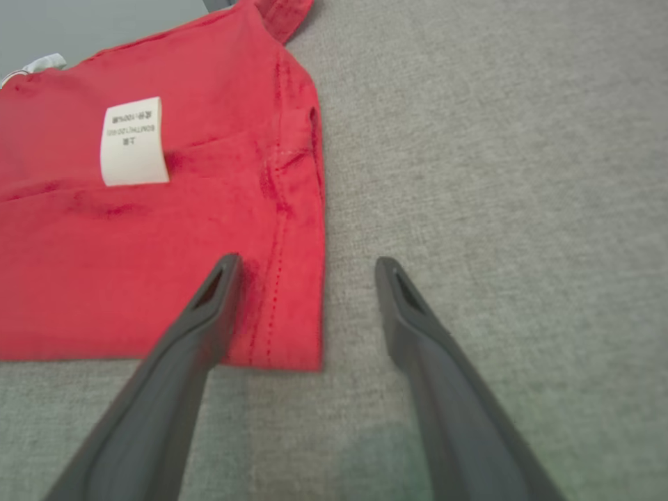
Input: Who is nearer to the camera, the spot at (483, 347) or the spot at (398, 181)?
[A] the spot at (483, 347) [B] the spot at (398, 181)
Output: [A]
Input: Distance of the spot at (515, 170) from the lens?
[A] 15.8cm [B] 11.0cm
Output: [B]
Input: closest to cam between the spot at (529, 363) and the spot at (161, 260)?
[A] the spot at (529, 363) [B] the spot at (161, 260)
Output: [A]
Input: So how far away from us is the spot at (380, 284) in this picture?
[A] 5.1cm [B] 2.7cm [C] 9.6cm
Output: [C]
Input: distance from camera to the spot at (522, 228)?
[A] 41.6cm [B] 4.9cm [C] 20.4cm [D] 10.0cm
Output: [D]
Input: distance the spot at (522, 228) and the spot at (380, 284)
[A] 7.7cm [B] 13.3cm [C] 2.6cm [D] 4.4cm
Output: [D]
